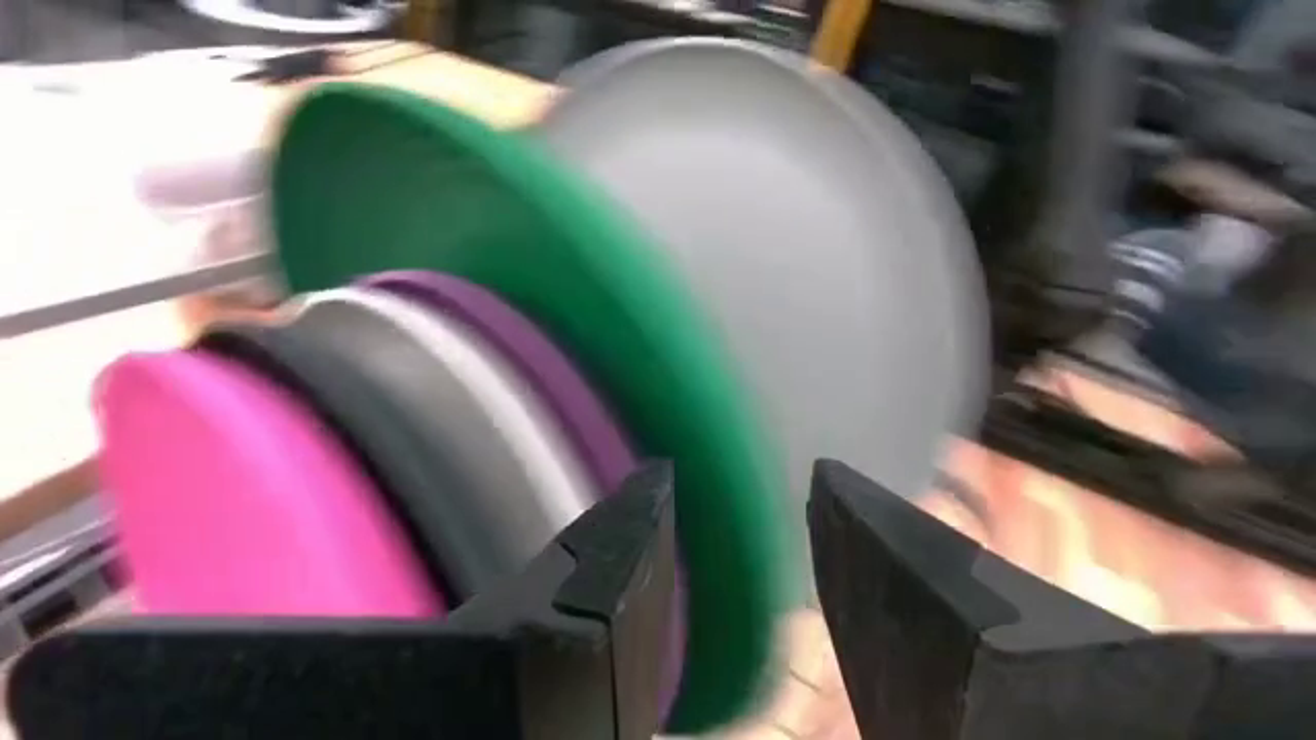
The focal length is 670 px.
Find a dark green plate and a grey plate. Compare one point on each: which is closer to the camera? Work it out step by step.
Dark green plate: pixel (414, 192), depth: about 19.5 cm
Grey plate: pixel (856, 253), depth: about 26.2 cm
Comparison: 19.5 < 26.2
Closer: dark green plate
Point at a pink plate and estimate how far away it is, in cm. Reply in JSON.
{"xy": [258, 527], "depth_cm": 14.5}
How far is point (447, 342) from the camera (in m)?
0.17
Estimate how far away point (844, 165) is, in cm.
25.7
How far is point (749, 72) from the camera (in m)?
0.27
